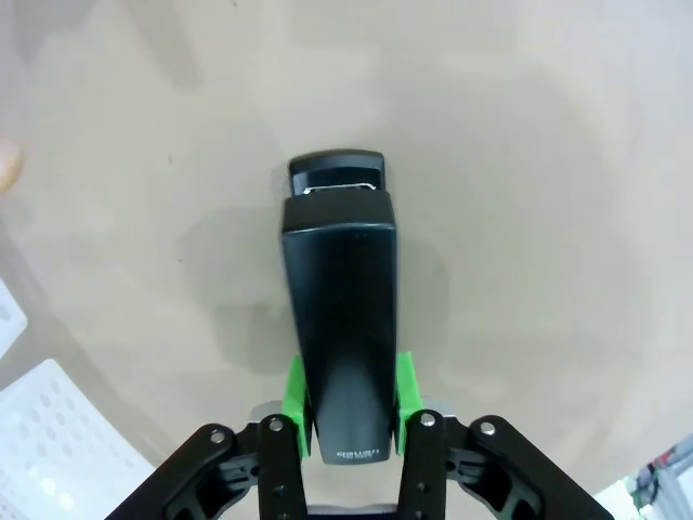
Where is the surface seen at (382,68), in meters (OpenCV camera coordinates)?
(0.012, -0.067, 0.121)

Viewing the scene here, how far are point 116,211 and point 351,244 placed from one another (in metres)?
0.107

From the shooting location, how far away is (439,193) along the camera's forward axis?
139 mm

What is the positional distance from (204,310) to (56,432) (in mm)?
102

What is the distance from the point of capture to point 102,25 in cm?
10.7

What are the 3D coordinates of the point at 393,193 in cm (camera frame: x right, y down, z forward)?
(1.7, -2.7, 13.9)

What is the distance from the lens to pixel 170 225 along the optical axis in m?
0.141

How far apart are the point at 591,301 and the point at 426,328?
0.272 ft

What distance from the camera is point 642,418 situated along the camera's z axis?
0.201 m

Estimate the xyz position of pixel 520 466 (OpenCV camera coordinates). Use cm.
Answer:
(4.3, 4.9, 8.3)

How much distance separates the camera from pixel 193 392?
0.173 metres

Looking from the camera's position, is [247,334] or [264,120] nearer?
[264,120]

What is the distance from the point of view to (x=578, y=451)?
0.206 metres

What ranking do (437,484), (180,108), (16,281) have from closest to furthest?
1. (437,484)
2. (180,108)
3. (16,281)

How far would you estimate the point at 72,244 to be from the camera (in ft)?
0.464

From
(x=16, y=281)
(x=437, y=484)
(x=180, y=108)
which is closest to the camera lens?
(x=437, y=484)

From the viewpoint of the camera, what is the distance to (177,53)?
11.5 centimetres

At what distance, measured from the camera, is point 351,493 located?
0.679ft

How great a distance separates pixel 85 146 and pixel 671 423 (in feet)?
1.304

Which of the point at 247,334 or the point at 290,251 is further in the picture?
the point at 247,334

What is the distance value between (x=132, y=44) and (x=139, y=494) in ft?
0.472

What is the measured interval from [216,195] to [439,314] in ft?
0.328

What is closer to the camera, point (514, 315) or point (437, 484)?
point (437, 484)
